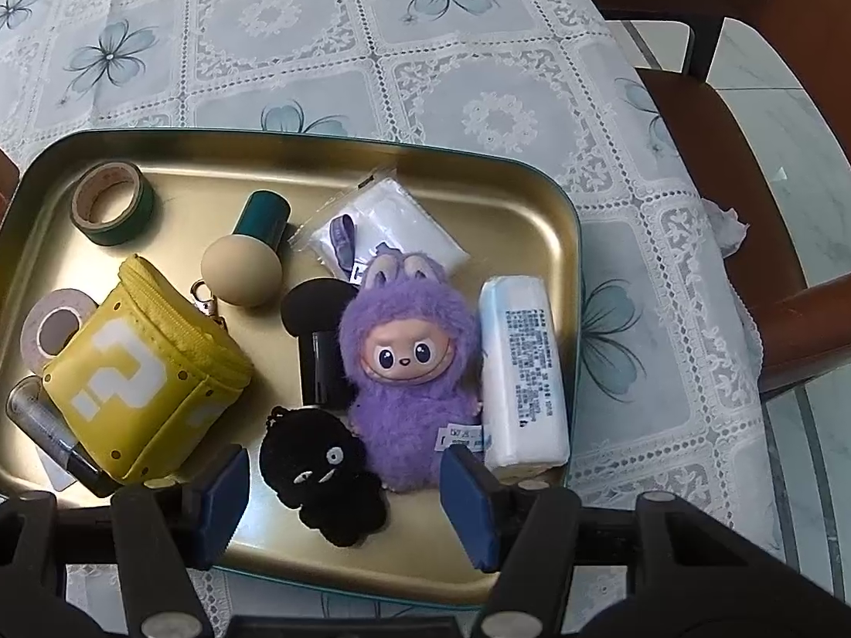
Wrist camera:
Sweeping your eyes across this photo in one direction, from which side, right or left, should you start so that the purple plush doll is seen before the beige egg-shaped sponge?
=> right
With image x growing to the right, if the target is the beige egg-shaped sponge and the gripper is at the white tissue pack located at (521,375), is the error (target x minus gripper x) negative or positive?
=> negative
